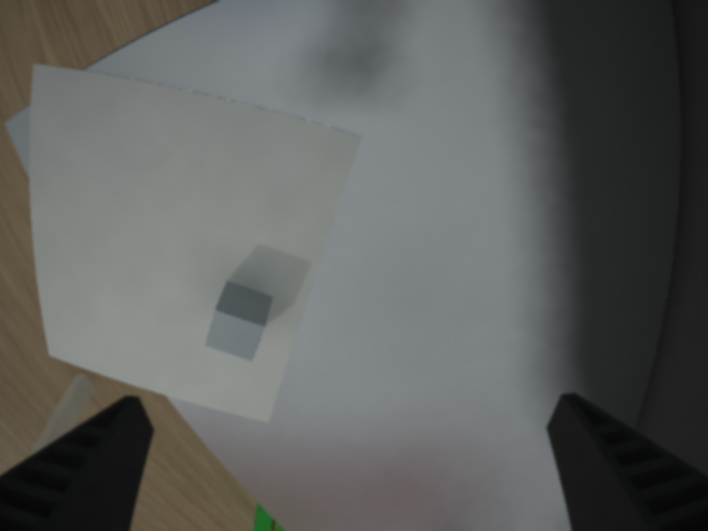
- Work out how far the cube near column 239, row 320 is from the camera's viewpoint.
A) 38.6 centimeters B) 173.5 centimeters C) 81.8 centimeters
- A
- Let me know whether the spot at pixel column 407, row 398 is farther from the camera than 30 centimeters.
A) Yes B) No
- A
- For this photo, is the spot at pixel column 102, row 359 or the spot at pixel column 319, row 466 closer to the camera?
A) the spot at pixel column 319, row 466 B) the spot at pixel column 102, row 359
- B
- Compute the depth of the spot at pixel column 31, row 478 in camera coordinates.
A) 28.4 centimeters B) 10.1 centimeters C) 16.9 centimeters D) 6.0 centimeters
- D
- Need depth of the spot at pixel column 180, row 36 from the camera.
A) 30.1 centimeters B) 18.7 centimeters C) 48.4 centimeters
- A
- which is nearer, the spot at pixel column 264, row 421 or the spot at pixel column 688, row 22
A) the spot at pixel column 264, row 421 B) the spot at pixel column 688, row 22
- B
